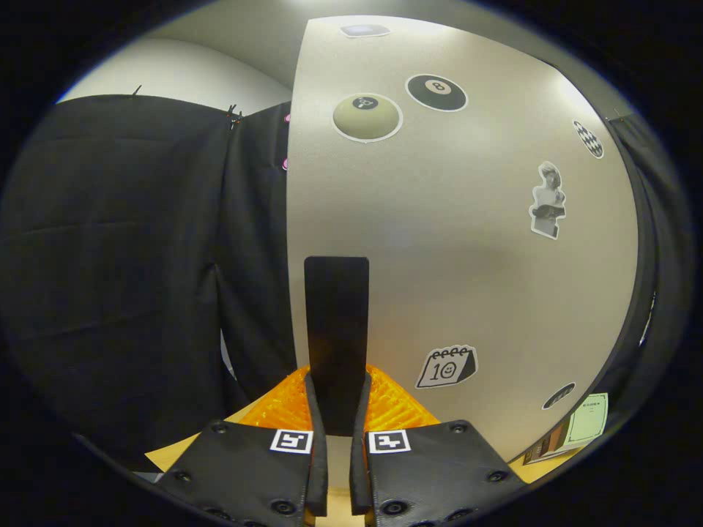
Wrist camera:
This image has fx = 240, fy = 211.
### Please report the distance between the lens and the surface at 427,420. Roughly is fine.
That's 8 cm.

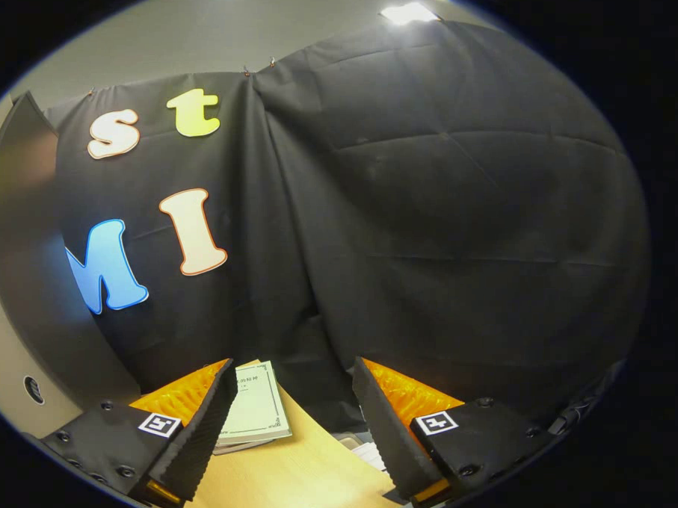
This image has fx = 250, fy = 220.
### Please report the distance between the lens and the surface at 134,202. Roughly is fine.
That's 52 cm.

